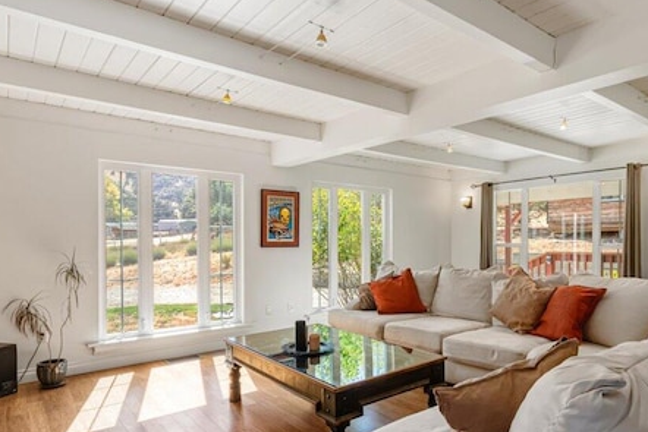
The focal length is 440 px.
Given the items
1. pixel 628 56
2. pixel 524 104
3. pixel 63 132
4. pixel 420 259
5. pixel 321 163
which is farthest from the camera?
pixel 420 259

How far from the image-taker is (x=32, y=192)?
4.15 metres

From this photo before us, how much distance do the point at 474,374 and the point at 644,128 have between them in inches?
140

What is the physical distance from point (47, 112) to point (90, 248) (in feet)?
4.18

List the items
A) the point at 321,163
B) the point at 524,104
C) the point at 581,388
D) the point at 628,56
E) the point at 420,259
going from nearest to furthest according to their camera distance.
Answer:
the point at 581,388 < the point at 628,56 < the point at 524,104 < the point at 321,163 < the point at 420,259

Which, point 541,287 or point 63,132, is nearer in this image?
point 541,287

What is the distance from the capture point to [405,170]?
681 centimetres

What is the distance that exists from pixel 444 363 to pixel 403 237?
12.8 ft

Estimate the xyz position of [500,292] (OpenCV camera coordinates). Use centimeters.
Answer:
(151, 65, 359)

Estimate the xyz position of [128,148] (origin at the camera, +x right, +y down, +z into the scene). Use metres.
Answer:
(-1.93, -0.66, 4.59)

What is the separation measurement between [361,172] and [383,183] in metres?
0.46

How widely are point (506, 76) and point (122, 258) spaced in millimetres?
3883

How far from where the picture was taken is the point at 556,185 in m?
6.08

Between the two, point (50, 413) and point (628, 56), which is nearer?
point (628, 56)

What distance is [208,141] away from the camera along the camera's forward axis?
503 cm

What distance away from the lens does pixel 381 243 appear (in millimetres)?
6652

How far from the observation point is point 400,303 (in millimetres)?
4307

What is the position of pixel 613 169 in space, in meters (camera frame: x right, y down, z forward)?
(3.74, -0.60, 5.41)

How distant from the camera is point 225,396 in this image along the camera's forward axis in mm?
3472

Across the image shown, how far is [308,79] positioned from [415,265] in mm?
4543

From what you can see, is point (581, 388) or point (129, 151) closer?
point (581, 388)

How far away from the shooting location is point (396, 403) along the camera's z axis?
3200mm

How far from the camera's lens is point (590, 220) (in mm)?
5675
